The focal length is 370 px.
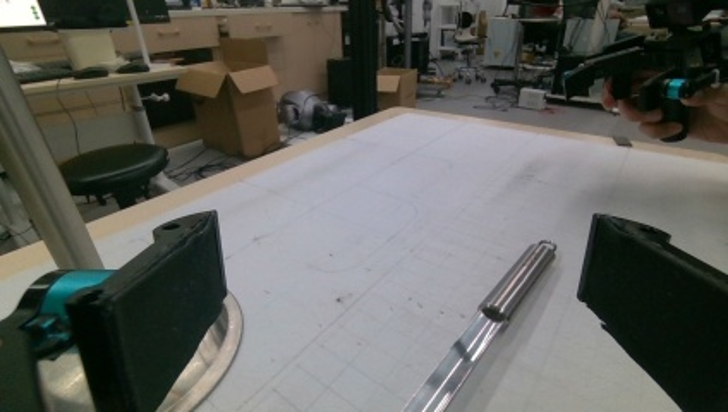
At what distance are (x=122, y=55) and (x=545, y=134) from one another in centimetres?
169.4

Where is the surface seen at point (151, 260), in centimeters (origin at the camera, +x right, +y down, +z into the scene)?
(-3.7, 1.0, 6.5)

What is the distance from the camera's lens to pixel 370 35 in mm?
1432

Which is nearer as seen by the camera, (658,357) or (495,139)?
(658,357)

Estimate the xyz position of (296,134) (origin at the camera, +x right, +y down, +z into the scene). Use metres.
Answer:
(-0.459, -0.481, 2.567)

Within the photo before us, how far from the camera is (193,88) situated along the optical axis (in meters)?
2.12

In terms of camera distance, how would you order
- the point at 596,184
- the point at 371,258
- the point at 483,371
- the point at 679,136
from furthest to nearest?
the point at 596,184
the point at 679,136
the point at 371,258
the point at 483,371

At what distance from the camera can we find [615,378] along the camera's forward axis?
0.687 feet

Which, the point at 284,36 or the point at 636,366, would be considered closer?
the point at 636,366

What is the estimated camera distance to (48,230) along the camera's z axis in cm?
18.2

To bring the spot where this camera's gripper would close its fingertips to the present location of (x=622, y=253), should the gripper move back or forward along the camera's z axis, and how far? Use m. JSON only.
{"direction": "back", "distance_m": 0.035}

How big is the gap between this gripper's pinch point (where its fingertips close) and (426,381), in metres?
0.14

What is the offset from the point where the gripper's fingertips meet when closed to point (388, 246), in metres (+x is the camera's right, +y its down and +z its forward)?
(0.013, 0.031, 0.223)

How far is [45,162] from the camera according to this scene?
172 mm

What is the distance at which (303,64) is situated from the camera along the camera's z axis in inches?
121.01

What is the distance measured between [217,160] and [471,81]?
3.12 metres

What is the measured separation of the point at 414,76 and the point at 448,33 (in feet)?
7.17

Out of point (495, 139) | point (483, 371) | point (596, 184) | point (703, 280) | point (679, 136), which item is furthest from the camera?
point (495, 139)

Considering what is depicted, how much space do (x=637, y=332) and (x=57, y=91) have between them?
155.7 centimetres

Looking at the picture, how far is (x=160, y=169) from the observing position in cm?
114.9

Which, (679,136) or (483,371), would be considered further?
(679,136)

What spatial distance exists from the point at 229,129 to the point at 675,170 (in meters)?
2.16

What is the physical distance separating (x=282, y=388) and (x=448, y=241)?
0.19 meters

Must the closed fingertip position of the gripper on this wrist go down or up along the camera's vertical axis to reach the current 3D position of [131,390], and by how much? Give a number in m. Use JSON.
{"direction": "down", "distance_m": 0.022}

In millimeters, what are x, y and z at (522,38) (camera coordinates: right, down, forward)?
(1855, -1922, 4279)

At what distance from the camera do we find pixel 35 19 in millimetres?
1294

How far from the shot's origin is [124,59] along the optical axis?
149.3 cm
